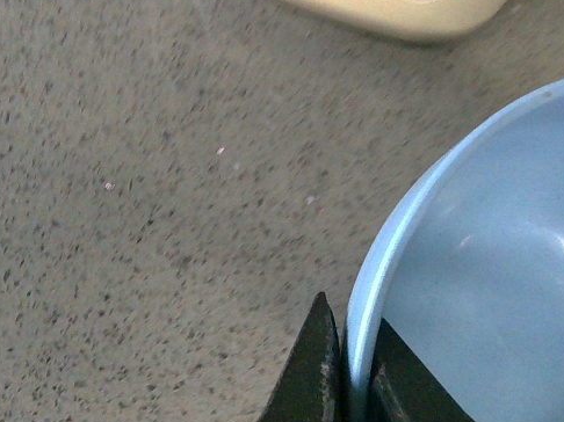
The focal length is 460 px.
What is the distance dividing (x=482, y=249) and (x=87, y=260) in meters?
0.14

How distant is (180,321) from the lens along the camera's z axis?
0.18 metres

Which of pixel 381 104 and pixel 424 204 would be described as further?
pixel 381 104

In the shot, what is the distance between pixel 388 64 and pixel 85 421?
0.20 meters

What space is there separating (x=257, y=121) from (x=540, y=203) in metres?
0.12

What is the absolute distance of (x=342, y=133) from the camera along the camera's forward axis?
0.21m

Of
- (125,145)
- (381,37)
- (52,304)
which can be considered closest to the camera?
(52,304)

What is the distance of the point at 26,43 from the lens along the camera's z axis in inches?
8.18

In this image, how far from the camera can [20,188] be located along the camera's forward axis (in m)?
0.19

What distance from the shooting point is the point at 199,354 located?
178 millimetres

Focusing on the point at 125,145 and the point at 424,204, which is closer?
the point at 424,204

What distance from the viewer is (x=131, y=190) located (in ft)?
0.63

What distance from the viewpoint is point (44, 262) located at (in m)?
0.18

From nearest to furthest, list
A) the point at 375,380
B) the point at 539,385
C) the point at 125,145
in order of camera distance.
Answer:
the point at 375,380 → the point at 539,385 → the point at 125,145

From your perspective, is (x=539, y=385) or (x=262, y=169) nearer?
(x=539, y=385)

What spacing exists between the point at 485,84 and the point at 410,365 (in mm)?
196

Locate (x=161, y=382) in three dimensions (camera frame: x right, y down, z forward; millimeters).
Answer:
(-45, 64, 174)

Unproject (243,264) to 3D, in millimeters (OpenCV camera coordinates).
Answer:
(-16, 22, 190)

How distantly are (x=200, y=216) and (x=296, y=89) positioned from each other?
7.5 centimetres

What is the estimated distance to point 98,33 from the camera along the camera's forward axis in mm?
213

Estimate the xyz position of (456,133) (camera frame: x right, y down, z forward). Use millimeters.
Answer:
(83, -37, 219)

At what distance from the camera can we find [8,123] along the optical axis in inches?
7.71

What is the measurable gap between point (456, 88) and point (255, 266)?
13.3 centimetres
